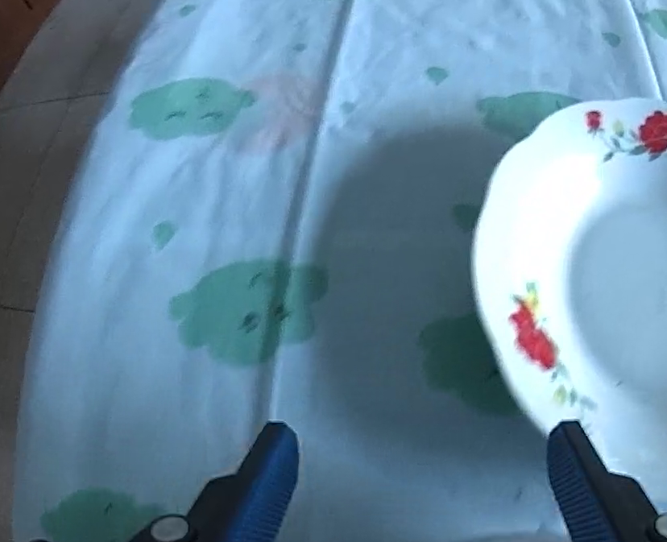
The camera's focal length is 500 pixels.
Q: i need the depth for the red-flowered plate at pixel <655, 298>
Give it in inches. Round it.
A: 7
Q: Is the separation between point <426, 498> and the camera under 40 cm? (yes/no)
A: Yes.
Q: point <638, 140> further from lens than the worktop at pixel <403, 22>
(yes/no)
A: No.
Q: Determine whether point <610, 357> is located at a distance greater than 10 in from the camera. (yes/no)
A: No.
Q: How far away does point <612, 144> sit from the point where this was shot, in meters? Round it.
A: 0.19
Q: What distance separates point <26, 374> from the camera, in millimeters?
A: 201
